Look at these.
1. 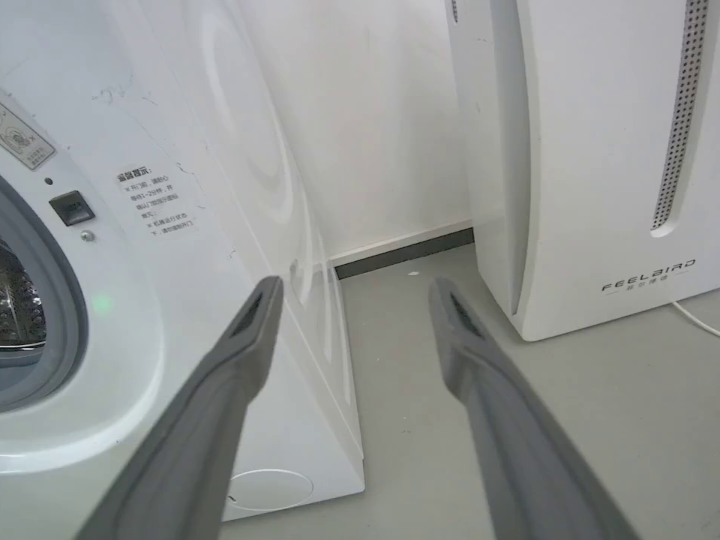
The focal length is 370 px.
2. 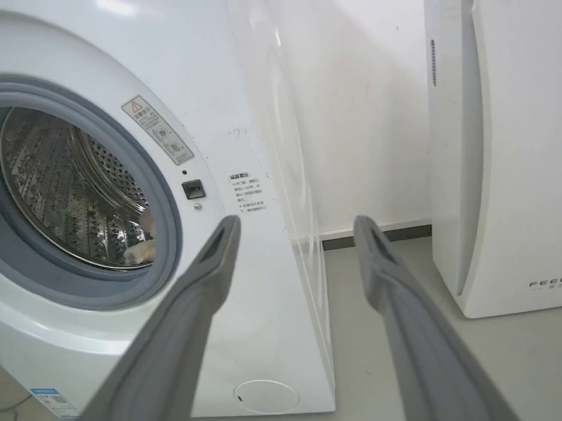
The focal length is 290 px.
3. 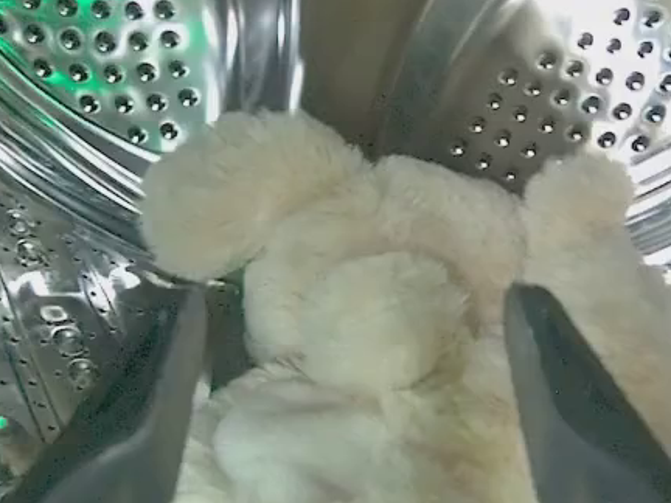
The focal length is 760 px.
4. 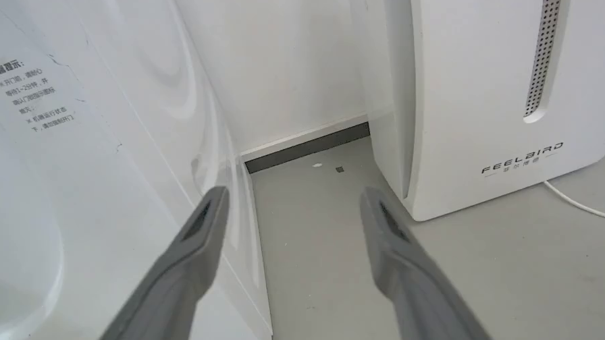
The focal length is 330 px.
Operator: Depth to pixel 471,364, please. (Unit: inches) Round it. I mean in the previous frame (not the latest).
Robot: approx. 9 in
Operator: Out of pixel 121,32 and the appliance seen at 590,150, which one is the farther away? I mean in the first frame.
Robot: the appliance seen at 590,150
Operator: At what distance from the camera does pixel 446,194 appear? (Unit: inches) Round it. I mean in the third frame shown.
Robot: approx. 10 in
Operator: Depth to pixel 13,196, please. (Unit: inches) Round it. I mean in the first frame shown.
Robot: approx. 10 in
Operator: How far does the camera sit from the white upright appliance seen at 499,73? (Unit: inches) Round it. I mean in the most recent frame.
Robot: approx. 18 in
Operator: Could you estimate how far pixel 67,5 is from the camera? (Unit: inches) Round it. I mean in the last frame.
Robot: approx. 8 in
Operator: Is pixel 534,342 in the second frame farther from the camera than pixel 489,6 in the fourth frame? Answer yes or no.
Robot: yes
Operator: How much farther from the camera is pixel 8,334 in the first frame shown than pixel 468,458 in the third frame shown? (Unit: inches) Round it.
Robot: 10 in
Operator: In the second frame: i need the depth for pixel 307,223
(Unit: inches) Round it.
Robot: approx. 23 in
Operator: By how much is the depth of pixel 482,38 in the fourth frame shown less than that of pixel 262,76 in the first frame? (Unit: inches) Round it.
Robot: 9 in
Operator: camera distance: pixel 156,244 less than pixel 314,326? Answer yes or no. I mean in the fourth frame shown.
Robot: yes
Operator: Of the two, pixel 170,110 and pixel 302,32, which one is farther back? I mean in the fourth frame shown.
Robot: pixel 302,32
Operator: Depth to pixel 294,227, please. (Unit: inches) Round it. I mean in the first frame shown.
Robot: approx. 20 in
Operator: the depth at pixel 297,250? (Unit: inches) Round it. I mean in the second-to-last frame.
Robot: approx. 10 in
